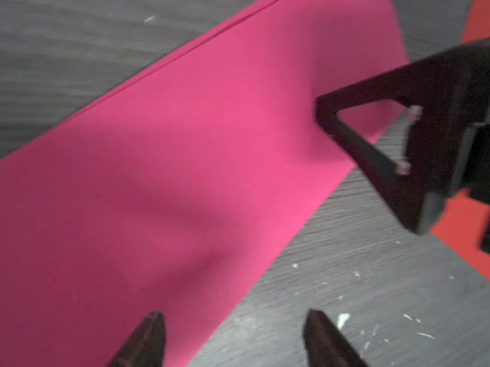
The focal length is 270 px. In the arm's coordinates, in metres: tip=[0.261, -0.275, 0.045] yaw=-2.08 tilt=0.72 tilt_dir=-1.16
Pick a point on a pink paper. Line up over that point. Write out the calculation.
Pink paper: at (143, 212)
Going straight down, the gripper lands at: (200, 302)
Error right in the picture: about -0.026 m
Error up in the picture: about 0.039 m
Picture right, in the arm's axes = (cos(yaw), sin(yaw)) = (cos(-2.08), sin(-2.08)) = (-0.487, -0.873)
Picture up, in the arm's axes = (-sin(yaw), cos(yaw)) = (0.873, -0.487)
Move = error right * picture right + error up * picture up = -0.026 * (-0.487, -0.873) + 0.039 * (0.873, -0.487) = (0.047, 0.004) m
New position = tip + move = (0.261, -0.275) + (0.047, 0.004) = (0.308, -0.271) m
Length of the move = sqrt(0.047^2 + 0.004^2) = 0.047 m
Already lined up (within 0.02 m)? 0.047 >= 0.02, so no
